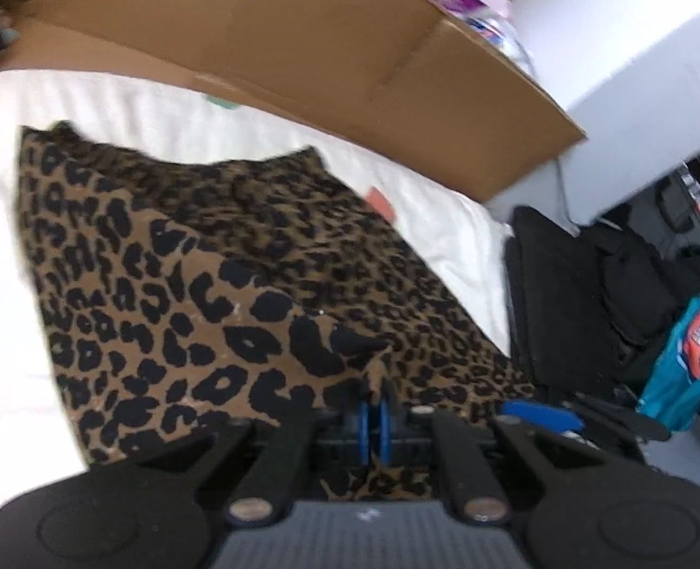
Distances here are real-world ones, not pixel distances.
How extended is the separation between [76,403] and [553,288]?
0.555m

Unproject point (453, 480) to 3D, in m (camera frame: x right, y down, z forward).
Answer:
(0.018, 0.035, 0.064)

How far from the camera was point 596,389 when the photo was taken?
0.481m

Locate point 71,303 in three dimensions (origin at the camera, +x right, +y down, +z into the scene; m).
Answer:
(-0.180, 0.010, 0.213)

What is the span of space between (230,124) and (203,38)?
0.125m

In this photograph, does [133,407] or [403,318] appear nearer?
[133,407]

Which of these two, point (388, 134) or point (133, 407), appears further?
point (388, 134)

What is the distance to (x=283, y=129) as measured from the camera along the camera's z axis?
1.342 feet

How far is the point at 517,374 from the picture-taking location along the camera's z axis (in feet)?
1.344

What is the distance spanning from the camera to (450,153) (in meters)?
0.476

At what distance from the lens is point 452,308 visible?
1.350 feet

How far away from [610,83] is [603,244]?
1.045ft

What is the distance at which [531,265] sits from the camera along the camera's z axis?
0.503 meters

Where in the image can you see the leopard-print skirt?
(222, 289)

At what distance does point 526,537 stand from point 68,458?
0.268 metres

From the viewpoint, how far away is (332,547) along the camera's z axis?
51 mm

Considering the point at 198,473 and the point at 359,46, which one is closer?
the point at 198,473

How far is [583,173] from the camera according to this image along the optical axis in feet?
1.571
